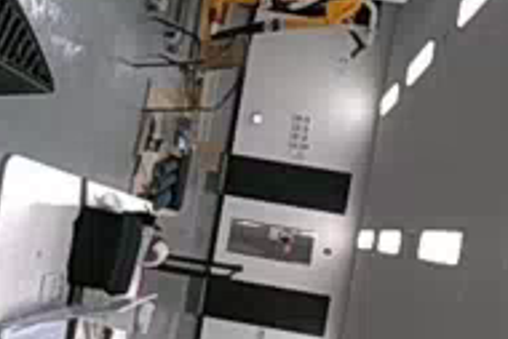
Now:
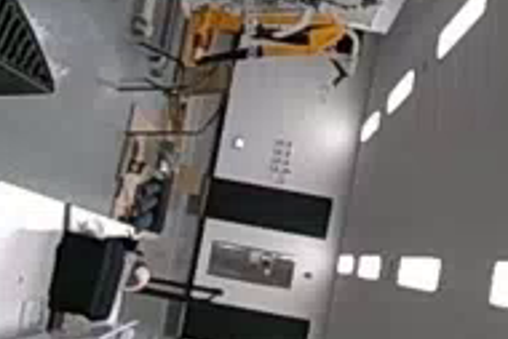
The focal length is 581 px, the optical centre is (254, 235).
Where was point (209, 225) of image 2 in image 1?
[228, 202]
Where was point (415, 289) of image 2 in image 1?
[436, 263]
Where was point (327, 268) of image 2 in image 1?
[347, 243]
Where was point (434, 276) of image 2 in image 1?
[455, 249]
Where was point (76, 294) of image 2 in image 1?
[95, 270]
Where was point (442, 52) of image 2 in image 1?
[463, 20]
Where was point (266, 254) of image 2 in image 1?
[285, 231]
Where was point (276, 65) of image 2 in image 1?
[293, 38]
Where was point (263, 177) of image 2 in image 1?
[281, 153]
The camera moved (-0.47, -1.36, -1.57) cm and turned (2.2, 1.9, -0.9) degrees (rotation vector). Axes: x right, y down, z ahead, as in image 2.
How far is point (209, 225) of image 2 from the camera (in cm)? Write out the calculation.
In image 1: (228, 202)
Lens distortion: small
With the camera's turn undone = (228, 202) rotated by (-2.2, -1.9, 0.9) degrees = (209, 224)
Parallax in y = 224 - 225 = -1 px, too small to triangulate
Estimated depth ≈ 1060.6 cm
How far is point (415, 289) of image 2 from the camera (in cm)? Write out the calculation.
In image 1: (436, 263)
Lens distortion: small
With the camera's turn undone = (436, 263) rotated by (-2.2, -1.9, 0.9) degrees = (415, 288)
Parallax in y = 288 - 289 = -1 px, too small to triangulate
Estimated depth ≈ 550.5 cm
